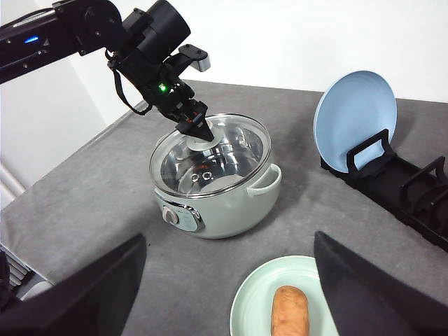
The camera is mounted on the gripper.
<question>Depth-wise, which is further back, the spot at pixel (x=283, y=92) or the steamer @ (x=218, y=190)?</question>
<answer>the spot at pixel (x=283, y=92)</answer>
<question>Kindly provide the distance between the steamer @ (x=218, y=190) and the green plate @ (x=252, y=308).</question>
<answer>19.3 cm</answer>
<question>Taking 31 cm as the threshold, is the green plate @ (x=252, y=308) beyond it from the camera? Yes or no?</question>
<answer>yes</answer>
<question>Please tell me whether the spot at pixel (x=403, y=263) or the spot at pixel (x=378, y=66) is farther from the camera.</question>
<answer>the spot at pixel (x=378, y=66)</answer>
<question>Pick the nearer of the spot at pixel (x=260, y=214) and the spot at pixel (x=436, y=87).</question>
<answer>the spot at pixel (x=260, y=214)</answer>
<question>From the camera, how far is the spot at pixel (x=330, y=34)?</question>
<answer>81.5 cm</answer>
